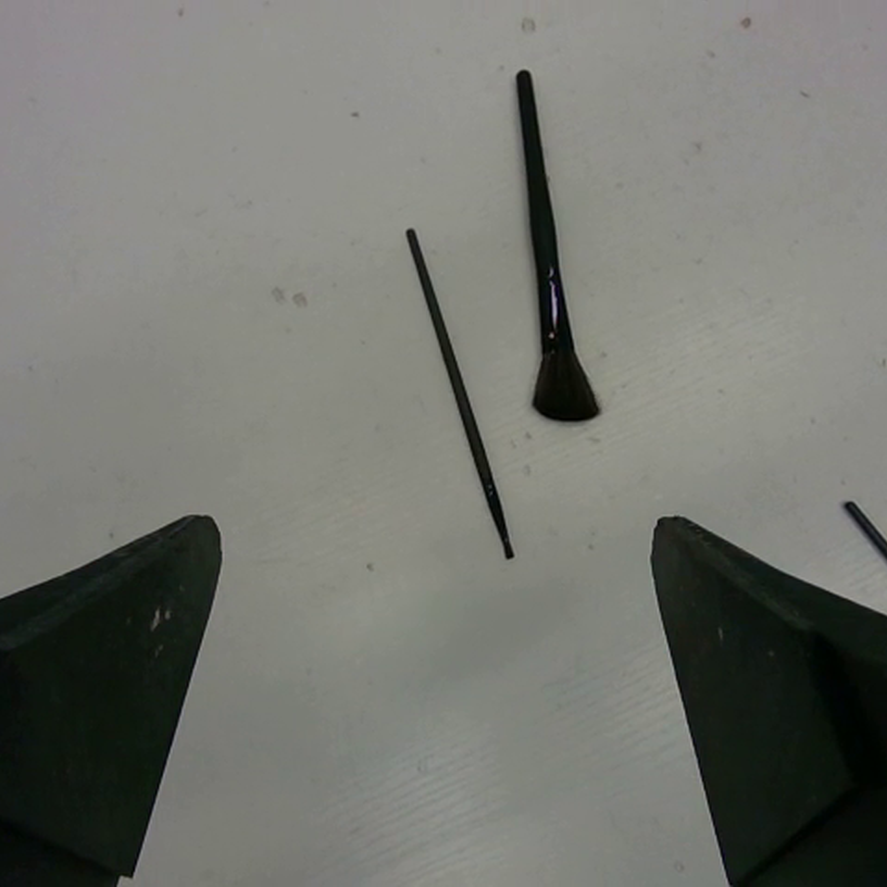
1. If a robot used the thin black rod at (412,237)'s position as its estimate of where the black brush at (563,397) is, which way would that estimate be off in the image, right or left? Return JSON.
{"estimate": "left"}
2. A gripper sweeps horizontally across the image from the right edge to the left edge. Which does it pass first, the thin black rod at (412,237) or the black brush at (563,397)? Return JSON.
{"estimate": "the black brush"}
